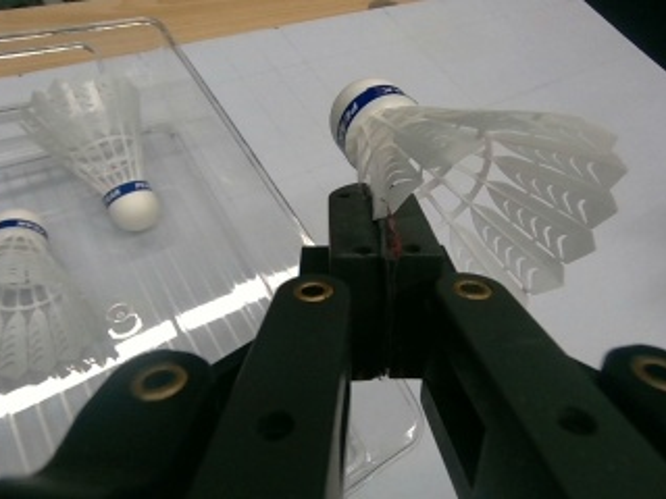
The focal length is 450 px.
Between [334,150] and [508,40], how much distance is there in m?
0.269

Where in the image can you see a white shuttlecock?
[483, 177]

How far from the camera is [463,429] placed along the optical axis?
0.072 m

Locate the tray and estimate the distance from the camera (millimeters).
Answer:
(215,258), 266 millimeters

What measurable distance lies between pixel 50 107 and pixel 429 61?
1.033 feet

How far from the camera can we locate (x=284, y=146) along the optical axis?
1.063 feet

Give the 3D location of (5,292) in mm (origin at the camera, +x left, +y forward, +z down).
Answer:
(158, 220, 21)

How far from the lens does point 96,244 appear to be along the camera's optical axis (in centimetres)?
25.5

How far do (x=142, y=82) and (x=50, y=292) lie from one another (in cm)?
17.3

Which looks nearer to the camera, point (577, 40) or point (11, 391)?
point (11, 391)

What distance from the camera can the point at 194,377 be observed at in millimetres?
61

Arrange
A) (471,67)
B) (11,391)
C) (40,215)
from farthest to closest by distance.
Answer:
1. (471,67)
2. (40,215)
3. (11,391)

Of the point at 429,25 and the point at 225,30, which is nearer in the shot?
the point at 225,30

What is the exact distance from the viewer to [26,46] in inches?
9.02

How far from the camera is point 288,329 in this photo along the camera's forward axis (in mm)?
69

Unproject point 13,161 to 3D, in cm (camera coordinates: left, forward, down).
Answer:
(19.0, 27.1, -5.3)

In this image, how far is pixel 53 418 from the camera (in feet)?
0.680

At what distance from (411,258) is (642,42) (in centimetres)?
65.8

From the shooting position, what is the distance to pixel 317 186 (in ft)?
1.023
